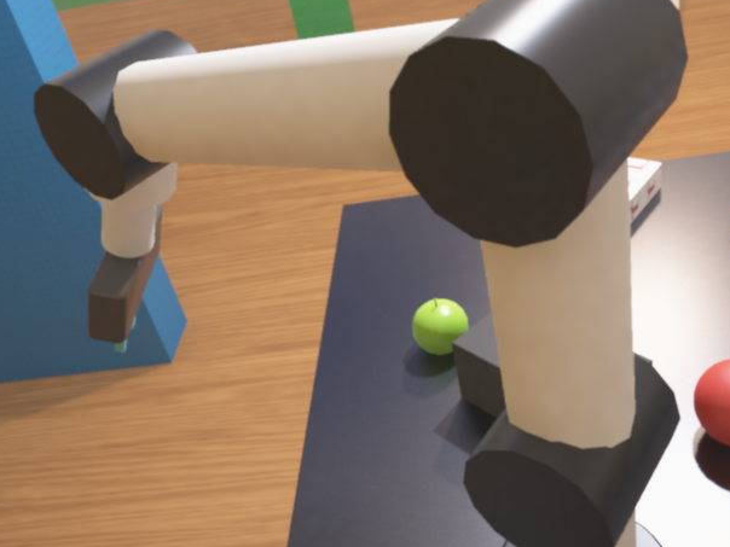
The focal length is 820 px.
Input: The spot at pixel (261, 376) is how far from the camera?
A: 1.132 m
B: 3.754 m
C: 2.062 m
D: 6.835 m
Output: C
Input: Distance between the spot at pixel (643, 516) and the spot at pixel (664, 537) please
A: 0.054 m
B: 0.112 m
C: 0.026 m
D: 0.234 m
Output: C
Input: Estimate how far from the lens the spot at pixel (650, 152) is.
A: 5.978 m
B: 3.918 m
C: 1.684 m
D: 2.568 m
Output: D
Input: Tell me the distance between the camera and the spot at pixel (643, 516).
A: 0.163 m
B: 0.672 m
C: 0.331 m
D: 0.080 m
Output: B
